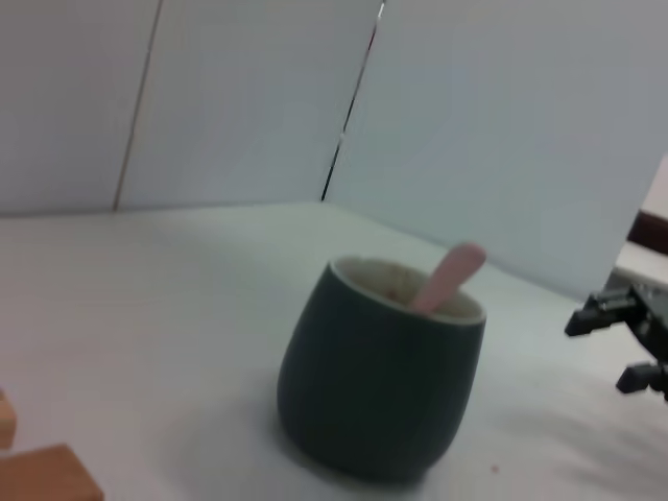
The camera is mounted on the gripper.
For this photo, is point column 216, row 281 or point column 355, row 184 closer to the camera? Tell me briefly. Going with point column 216, row 281.
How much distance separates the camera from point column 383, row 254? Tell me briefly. Depth: 745 millimetres.
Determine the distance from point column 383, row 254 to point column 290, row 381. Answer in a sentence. It comes to 455 millimetres.
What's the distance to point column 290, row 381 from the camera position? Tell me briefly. 302 millimetres.
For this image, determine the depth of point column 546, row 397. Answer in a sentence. I'd estimate 467 millimetres.
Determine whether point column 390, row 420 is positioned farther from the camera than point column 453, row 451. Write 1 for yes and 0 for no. 0
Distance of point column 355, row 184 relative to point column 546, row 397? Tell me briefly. Approximately 501 millimetres.
